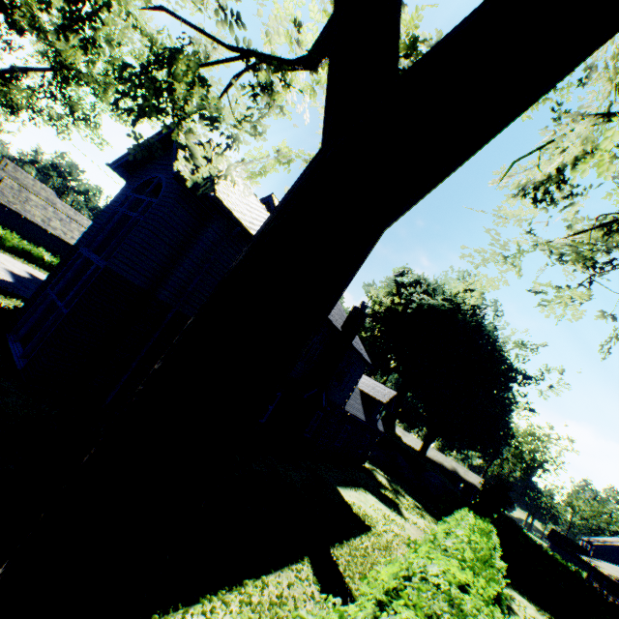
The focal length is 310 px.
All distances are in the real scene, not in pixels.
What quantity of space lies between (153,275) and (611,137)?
32.7ft

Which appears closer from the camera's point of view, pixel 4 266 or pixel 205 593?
pixel 205 593

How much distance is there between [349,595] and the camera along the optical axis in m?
7.75

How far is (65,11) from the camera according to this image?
2715mm

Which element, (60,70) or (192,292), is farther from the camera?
(60,70)

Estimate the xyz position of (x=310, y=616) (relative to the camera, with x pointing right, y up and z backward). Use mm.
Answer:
(15, -3213, -3238)

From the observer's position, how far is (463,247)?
209 inches

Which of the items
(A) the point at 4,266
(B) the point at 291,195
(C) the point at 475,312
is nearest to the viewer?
(B) the point at 291,195

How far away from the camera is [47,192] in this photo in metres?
41.1

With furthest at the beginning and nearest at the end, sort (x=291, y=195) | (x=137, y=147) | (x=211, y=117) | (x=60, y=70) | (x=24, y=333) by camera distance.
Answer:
(x=60, y=70), (x=24, y=333), (x=211, y=117), (x=137, y=147), (x=291, y=195)

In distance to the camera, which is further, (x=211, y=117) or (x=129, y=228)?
(x=129, y=228)

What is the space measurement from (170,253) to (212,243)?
4.21 ft

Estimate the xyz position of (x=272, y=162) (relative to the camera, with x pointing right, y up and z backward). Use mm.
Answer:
(-390, 1545, -3242)

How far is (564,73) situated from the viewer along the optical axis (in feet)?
3.63

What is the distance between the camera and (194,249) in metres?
9.46

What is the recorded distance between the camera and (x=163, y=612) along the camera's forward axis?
4719 mm

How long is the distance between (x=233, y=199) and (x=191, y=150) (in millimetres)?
8506

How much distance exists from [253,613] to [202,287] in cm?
807

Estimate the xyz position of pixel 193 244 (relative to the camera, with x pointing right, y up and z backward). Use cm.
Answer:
(-359, 203, -961)

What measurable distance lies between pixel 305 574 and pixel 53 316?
9.81 meters

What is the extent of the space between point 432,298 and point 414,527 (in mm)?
36515

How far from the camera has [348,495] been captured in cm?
1619

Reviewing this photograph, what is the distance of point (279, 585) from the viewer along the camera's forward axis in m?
6.64
